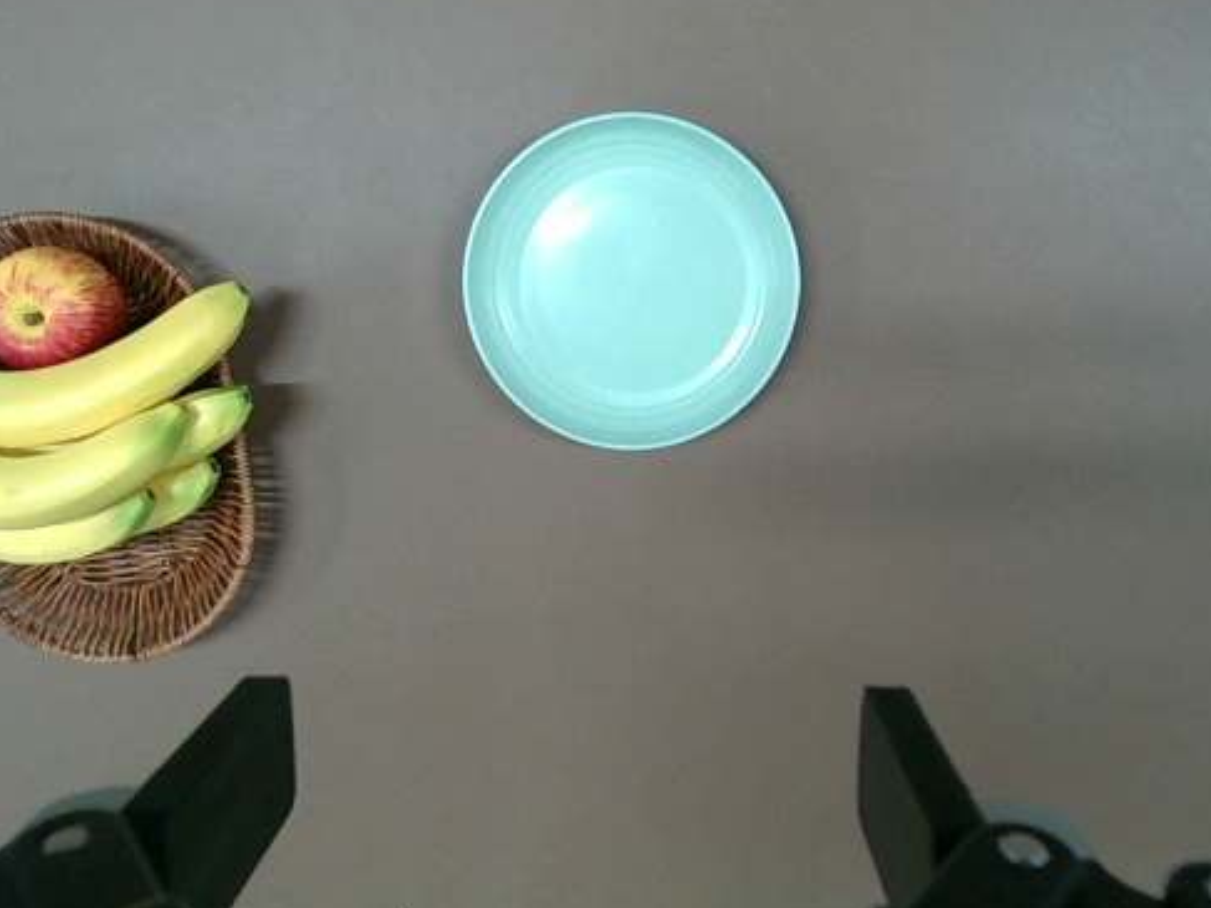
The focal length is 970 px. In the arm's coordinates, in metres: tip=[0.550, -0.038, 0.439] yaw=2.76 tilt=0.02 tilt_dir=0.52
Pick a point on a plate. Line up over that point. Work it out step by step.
Plate: pixel (635, 277)
Where the gripper would land: (634, 403)
Gap right in the image: about 0.002 m
Gap up in the image: about 0.076 m
Image right, in the arm's axes = (cos(yaw), sin(yaw)) = (cos(2.76), sin(2.76)) = (-0.928, 0.372)
Image up, in the arm's axes = (-sin(yaw), cos(yaw)) = (-0.372, -0.928)
Move = gap right * image right + gap up * image up = 0.002 * (-0.928, 0.372) + 0.076 * (-0.372, -0.928) = (-0.030, -0.070) m
Goal = tip + move = (0.550, -0.038) + (-0.030, -0.070) = (0.520, -0.108) m
Distance to move = sqrt((-0.030)^2 + (-0.070)^2) = 0.076 m
Lined up to begin with (within 0.02 m)? 0.076 >= 0.02, so no
